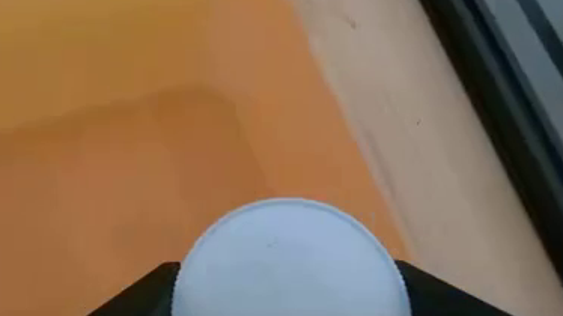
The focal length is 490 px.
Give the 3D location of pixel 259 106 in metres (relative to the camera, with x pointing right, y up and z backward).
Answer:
(-0.011, 0.024, -0.235)

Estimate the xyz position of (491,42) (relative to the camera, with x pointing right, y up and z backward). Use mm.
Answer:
(107, 58, -267)

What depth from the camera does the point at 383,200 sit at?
0.755ft

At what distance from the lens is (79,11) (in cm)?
23.3

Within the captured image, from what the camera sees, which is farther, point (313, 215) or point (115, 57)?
point (115, 57)

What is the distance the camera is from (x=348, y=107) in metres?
0.247

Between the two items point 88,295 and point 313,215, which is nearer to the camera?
point 313,215

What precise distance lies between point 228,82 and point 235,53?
17 millimetres

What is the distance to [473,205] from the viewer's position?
241 millimetres

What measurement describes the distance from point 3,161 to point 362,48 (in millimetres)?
182

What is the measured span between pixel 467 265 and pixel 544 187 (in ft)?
0.180

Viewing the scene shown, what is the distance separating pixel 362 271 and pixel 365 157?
147mm

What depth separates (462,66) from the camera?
0.271 m

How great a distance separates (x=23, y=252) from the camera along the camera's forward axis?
0.182 meters

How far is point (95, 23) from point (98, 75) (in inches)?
1.17

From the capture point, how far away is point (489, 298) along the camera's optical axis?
22.3 centimetres

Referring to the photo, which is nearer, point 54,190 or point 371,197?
point 54,190

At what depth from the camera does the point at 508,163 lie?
0.834ft

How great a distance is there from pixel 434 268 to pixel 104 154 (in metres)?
0.154

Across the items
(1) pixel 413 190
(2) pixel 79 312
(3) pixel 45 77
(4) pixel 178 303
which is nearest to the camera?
(4) pixel 178 303

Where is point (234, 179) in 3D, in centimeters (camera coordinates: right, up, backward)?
(-2.2, -1.0, -21.6)

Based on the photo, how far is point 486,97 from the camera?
0.857 ft

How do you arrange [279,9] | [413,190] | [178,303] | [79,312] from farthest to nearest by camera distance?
[279,9] → [413,190] → [79,312] → [178,303]
